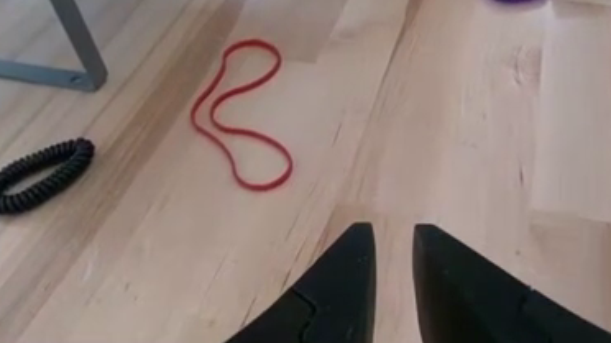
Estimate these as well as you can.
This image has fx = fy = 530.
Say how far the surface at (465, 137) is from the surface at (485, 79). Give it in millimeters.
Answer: Looks like 51 millimeters.
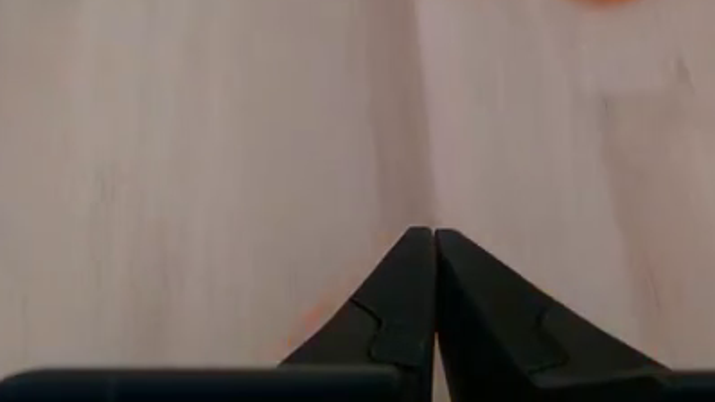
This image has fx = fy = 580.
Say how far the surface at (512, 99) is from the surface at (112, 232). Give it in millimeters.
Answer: Looks like 106 millimeters.
